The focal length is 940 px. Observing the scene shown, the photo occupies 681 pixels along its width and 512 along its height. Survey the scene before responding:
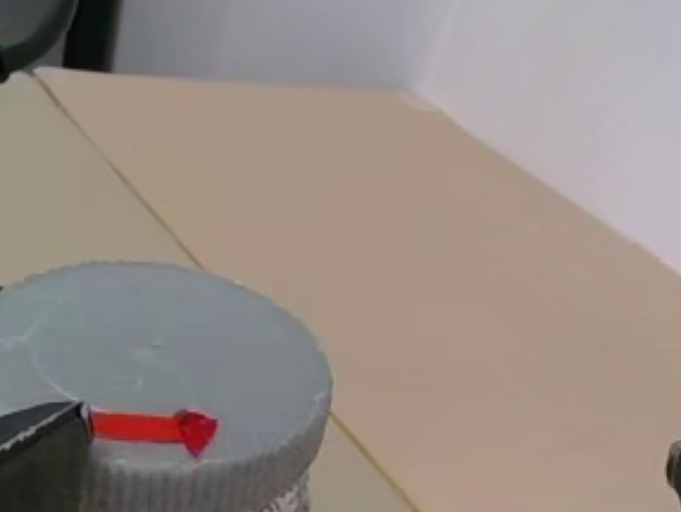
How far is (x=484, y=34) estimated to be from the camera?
0.910 metres

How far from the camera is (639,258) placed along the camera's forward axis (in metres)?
0.768

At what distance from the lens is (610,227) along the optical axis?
80.5cm

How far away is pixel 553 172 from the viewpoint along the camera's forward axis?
2.785 feet

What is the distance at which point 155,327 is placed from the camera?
0.422 feet

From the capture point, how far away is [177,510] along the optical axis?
10.8 cm

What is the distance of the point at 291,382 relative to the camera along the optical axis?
0.125 m

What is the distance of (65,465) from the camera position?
90 millimetres

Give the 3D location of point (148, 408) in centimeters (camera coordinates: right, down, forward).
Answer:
(-2.4, 1.9, 11.5)

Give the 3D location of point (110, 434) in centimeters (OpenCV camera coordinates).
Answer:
(-2.7, 2.1, 11.0)

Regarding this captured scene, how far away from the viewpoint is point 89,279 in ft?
0.432
